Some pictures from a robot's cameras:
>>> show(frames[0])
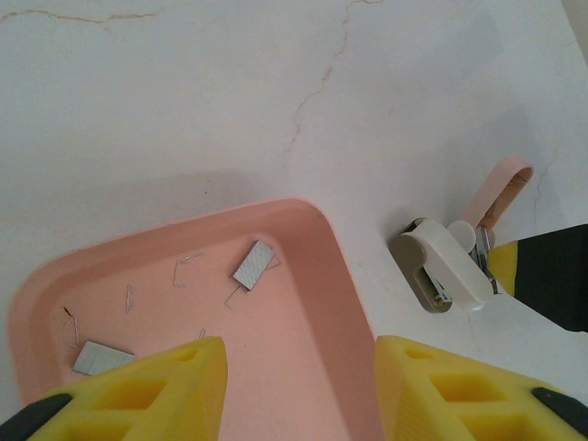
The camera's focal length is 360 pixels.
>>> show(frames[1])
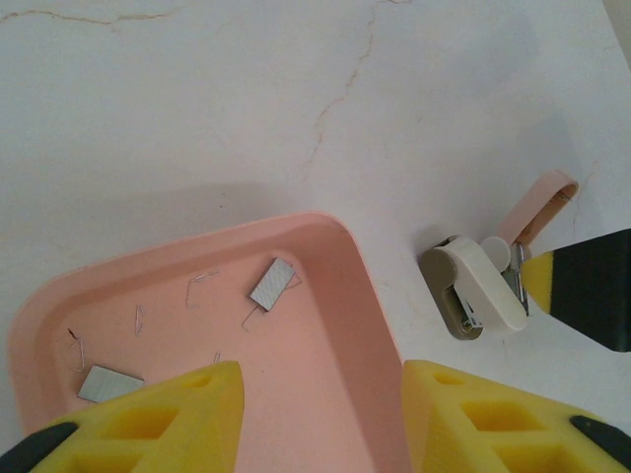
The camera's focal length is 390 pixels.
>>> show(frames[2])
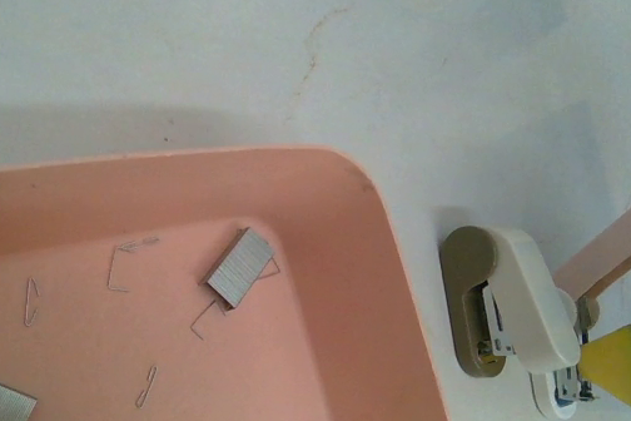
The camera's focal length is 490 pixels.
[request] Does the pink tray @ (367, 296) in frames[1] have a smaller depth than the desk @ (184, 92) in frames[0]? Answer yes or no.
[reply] yes
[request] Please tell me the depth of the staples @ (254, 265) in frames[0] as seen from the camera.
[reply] 192mm
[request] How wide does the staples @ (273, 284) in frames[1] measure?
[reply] 12mm
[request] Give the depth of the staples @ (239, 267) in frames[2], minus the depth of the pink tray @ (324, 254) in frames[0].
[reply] -27mm
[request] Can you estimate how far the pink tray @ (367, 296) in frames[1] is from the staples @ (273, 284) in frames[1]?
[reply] 47mm
